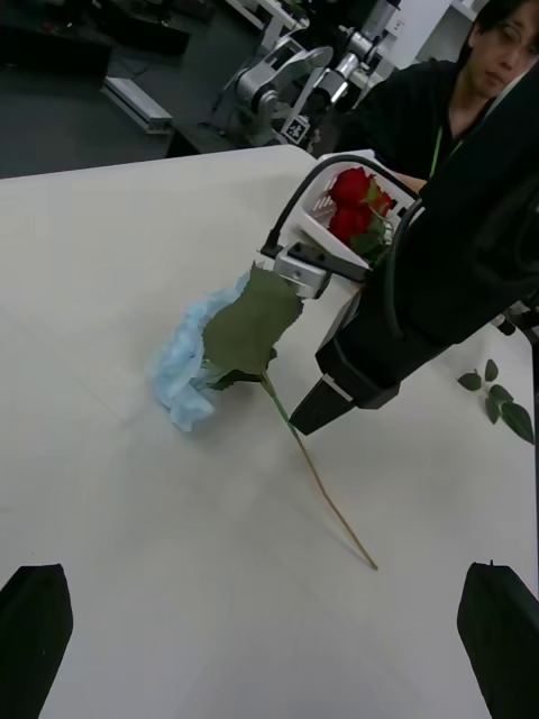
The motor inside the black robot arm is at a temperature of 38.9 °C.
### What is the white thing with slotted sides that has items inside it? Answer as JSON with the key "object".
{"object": "basket"}

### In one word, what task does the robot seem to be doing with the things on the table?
Sorting

### Tell me the distance from the viewpoint to the red flowers at pixel x=357, y=214.
~741 mm

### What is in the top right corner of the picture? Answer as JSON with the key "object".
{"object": "person"}

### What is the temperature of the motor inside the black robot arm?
38.9 °C

